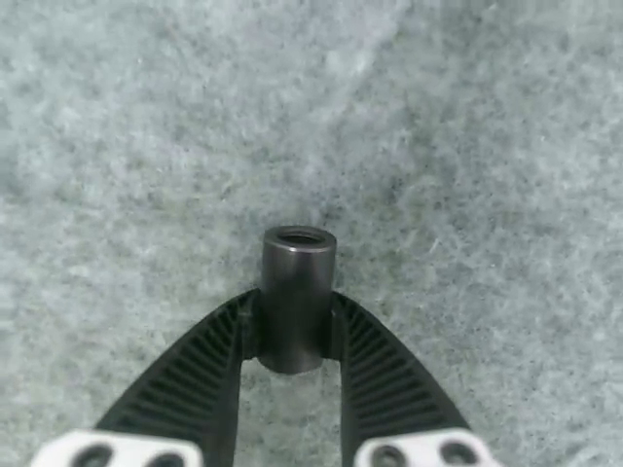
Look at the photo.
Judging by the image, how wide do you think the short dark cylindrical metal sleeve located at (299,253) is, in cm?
I'd estimate 1.9 centimetres.
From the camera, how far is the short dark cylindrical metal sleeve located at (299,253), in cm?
It's roughly 10.9 centimetres from the lens.
